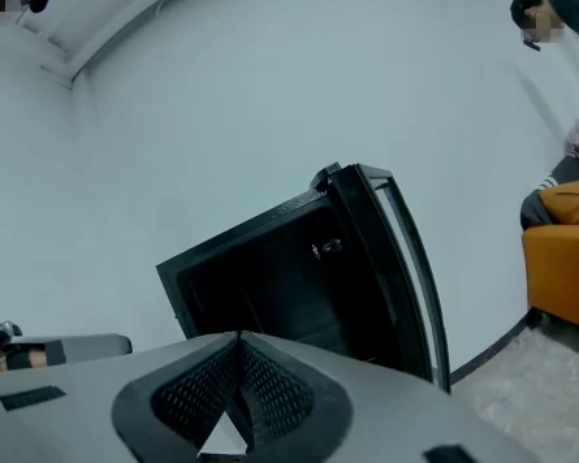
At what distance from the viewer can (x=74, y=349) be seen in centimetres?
7.9

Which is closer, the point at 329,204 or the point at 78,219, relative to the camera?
the point at 329,204

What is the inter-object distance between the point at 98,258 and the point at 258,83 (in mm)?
1149

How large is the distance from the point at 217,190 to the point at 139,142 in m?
0.518

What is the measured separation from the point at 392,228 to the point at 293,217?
150 millimetres

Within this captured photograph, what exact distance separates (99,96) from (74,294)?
1.247 metres

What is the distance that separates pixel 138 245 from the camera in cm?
72.1

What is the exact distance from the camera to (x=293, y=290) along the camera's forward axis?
62.8 cm

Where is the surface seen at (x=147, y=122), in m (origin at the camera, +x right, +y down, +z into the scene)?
(-0.672, -0.553, 0.726)

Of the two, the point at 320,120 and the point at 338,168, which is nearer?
the point at 338,168

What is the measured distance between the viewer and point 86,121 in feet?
2.382

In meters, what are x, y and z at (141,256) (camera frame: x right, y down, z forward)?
(-0.665, 0.120, 0.721)

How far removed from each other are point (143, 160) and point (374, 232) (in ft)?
3.183

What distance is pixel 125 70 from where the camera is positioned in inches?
28.84

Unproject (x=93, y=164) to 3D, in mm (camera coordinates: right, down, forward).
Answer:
(-1085, -397, 724)

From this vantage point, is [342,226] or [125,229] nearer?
[342,226]

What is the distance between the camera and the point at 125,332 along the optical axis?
2.300 ft

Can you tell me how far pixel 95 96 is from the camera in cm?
73.3

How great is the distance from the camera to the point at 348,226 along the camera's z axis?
319 millimetres

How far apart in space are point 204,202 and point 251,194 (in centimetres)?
19.6

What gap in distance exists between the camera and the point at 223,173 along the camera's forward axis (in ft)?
2.371
